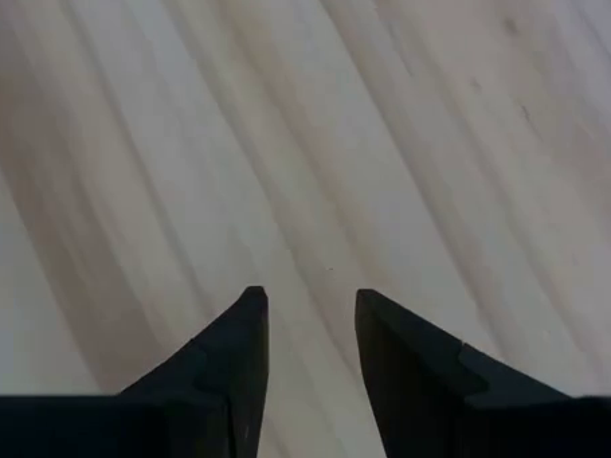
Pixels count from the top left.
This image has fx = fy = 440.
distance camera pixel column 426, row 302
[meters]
0.169 m

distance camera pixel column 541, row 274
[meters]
0.173 m

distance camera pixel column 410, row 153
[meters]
0.174 m

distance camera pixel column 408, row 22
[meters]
0.180 m

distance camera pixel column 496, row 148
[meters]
0.177 m

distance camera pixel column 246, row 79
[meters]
0.172 m

